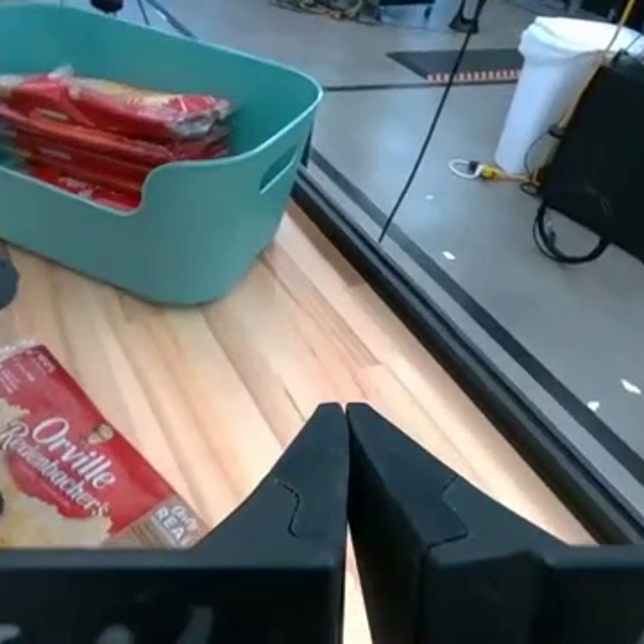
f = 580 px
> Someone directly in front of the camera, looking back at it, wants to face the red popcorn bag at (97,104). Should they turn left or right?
right
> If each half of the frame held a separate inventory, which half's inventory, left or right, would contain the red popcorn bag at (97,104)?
left
